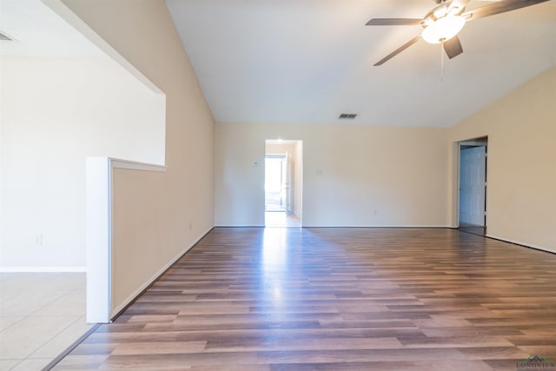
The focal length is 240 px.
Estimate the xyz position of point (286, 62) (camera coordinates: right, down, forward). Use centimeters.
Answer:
(13, -188, 358)

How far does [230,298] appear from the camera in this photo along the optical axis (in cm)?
212

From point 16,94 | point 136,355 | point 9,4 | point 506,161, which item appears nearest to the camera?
point 136,355

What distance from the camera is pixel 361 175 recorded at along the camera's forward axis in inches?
223

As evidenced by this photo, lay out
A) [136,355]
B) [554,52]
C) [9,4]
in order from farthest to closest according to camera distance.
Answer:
[554,52], [9,4], [136,355]

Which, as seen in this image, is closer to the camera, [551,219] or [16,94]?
[16,94]

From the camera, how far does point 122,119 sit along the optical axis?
111 inches

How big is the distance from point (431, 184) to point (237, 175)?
4.70m

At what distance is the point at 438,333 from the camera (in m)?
1.66

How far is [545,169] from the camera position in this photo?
3.79 m

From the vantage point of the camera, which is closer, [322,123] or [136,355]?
[136,355]

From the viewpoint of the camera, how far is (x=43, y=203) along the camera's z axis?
2.71m

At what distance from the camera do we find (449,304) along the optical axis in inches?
80.6

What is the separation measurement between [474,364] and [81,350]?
238cm

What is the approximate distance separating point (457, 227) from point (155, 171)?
657 cm

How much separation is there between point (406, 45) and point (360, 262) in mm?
2576

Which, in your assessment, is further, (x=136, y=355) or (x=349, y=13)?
(x=349, y=13)

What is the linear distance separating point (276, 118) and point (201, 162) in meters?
2.04

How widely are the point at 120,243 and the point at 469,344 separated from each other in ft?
8.52

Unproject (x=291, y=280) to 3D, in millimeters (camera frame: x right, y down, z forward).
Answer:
(144, 1015, 2525)

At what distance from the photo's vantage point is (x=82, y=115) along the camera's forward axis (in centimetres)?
279

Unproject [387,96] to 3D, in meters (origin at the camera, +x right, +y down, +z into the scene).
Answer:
(2.10, -1.70, 4.53)

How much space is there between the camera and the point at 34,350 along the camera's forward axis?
147cm
